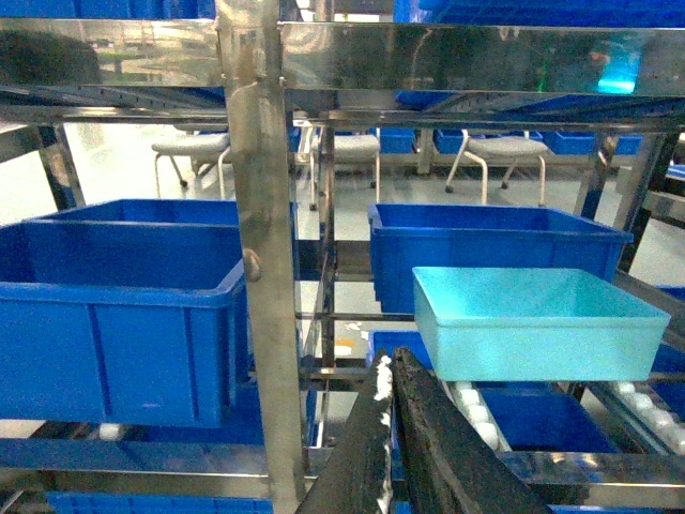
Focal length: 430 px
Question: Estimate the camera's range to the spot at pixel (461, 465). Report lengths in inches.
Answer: 2.6 inches

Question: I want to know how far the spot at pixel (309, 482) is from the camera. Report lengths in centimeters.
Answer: 44.2 centimeters

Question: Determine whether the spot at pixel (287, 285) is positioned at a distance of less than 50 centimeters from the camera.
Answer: Yes

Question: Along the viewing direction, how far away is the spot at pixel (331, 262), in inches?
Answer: 43.9 inches

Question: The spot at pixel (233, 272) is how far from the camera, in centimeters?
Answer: 50.5 centimeters

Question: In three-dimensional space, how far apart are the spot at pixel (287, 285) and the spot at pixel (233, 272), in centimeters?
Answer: 19.2 centimeters

